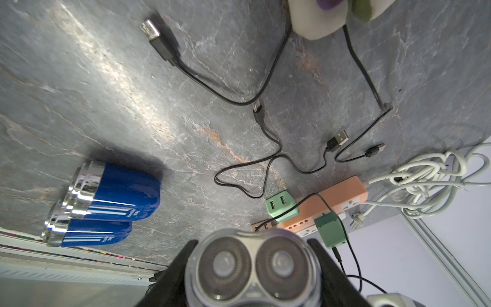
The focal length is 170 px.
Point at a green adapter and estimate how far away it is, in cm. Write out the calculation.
Position in the image: (328, 223)
Opposite edges: (320, 235), (341, 225)
Span in pixels = √((341 - 320)² + (235 - 225)²) = 23 px
Physical span ≈ 3.9 cm
Distance = focal length · physical span / span in pixels = 170 · 3.9 / 23 = 28.8 cm
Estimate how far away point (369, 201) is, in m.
0.355
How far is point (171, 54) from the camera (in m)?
0.106
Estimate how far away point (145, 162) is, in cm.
16.7
